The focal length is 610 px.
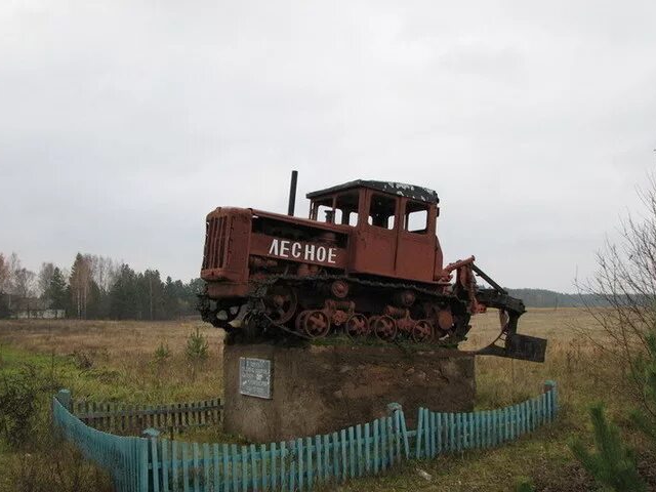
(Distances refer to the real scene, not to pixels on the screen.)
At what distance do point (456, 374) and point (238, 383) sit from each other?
12.8ft

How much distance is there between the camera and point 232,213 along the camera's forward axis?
9.07 meters

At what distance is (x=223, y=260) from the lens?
357 inches

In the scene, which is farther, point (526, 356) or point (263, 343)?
point (526, 356)

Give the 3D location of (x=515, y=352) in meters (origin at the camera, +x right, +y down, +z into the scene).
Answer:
(3.74, 2.13, 12.15)

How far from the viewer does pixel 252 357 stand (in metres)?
10.3

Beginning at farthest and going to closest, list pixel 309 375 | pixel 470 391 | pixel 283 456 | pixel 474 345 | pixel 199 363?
pixel 474 345, pixel 199 363, pixel 470 391, pixel 309 375, pixel 283 456

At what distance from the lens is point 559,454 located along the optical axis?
9.09 m

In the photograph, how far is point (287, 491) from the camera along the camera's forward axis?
7.47 metres

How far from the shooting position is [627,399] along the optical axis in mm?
11155

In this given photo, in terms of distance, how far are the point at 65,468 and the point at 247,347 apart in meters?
3.66

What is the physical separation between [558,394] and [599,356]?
16.3ft

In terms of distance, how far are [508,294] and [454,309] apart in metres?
1.48

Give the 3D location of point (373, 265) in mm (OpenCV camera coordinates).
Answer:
(776, 341, 10361)

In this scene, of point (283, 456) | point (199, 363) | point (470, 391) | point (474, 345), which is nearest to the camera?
point (283, 456)

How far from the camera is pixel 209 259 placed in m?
9.63

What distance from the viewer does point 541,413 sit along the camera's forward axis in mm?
10955

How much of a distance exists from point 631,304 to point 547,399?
8.09ft

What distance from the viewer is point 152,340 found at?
37.0m

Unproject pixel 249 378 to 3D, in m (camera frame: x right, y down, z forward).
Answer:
(-1.32, 2.24, 10.30)

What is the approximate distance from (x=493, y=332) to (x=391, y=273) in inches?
1155

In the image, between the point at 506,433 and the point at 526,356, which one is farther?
the point at 526,356

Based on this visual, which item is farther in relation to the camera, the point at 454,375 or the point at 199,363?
the point at 199,363
